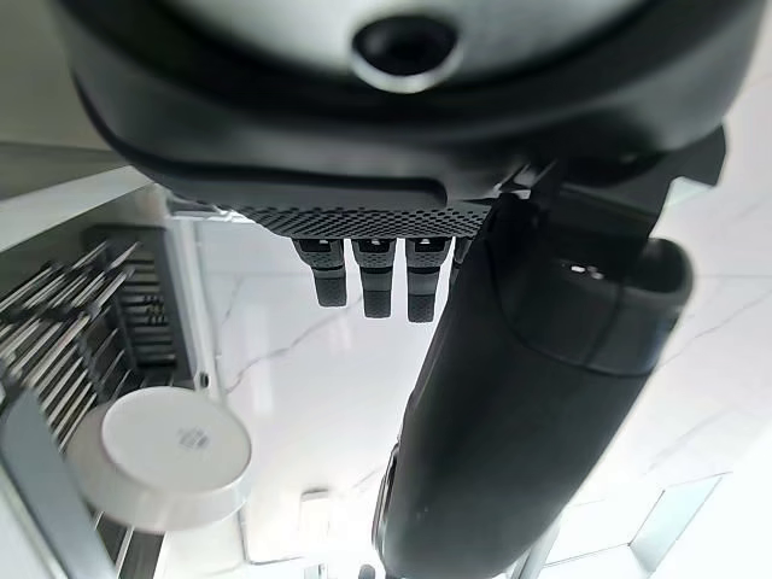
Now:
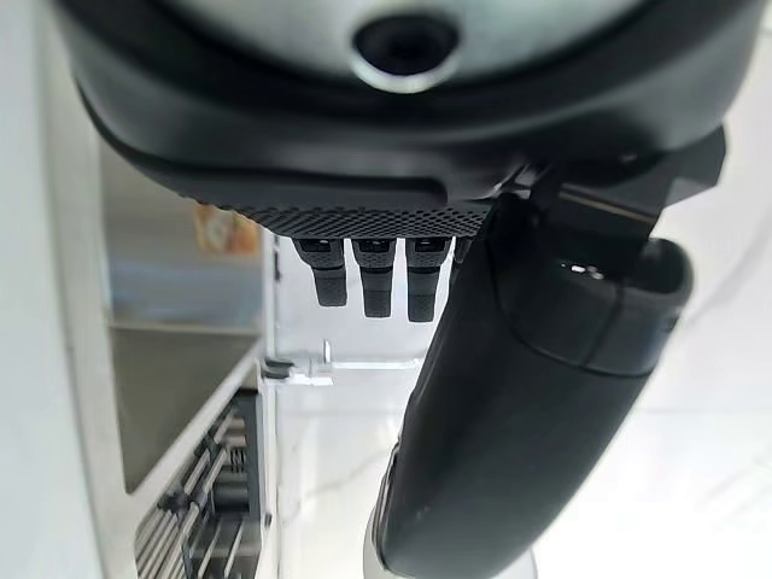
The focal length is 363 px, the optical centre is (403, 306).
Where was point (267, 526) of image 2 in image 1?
[203, 386]
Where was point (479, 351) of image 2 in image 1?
on the gripper
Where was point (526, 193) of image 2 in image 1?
on the gripper
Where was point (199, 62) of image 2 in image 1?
on the gripper
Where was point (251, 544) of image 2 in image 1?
hidden
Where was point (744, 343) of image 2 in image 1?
[690, 205]
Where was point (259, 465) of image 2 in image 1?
[182, 317]
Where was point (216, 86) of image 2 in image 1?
on the gripper
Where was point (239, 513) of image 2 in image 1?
[166, 370]
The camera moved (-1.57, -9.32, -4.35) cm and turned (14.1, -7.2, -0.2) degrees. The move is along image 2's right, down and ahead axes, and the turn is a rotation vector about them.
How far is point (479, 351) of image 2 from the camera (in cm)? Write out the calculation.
Same point in image 1: it moves with the camera, so can't triangulate
Depth: about 5.9 cm
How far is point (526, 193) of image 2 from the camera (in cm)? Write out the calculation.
Same point in image 1: it moves with the camera, so can't triangulate
Depth: about 5.9 cm
